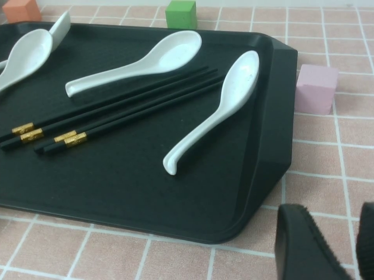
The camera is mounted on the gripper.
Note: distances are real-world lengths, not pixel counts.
Prompt: What distance is there between point [123, 128] and point [202, 217]? Tell me briefly.
Response: The distance separating point [123, 128] and point [202, 217] is roughly 13.9 centimeters.

Prompt: How far back from the lens is point [123, 128]? Tell me briefly.
Response: The depth of point [123, 128] is 36.4 centimeters.

Prompt: Tell me whether point [313, 21] is closer to the camera than point [202, 217]. Yes or no?
Response: no

Prompt: For this photo, is point [130, 57] or point [254, 115] closer to the camera? Answer in a sentence.
Response: Comparing how far point [130, 57] and point [254, 115] are from the camera, the nearer is point [254, 115].

Prompt: Could you figure out which of point [98, 227] and point [61, 170] is farther away? Tell me briefly.
Response: For point [98, 227] versus point [61, 170], the deeper object is point [61, 170].

Prompt: Tell me the distance between point [313, 21] and point [61, 170]. Tell me briefly.
Response: The distance from point [313, 21] to point [61, 170] is 41.1 centimeters.

